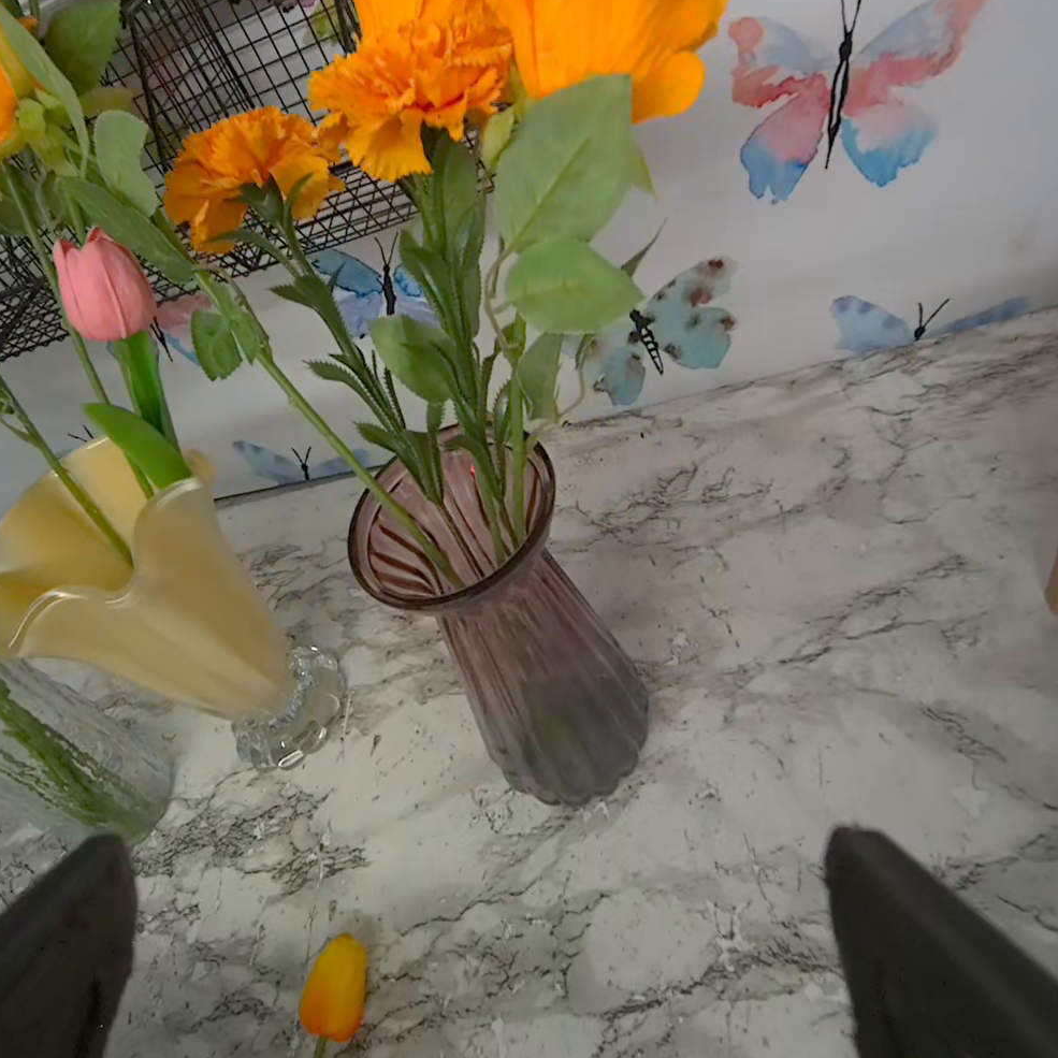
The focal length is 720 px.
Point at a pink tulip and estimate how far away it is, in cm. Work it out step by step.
Pixel: (103, 284)
Edge pixels: (61, 299), (143, 272)
Apparent span = √((143 − 61)² + (299 − 272)²) = 86 px
Real span ≈ 3.6 cm
Depth = focal length × real span / apparent span = 720 × 3.6 / 86 = 30.1 cm
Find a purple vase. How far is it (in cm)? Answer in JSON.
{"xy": [597, 709], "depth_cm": 37.9}
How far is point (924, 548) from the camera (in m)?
0.45
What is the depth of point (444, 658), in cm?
52.8
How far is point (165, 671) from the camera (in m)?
0.41
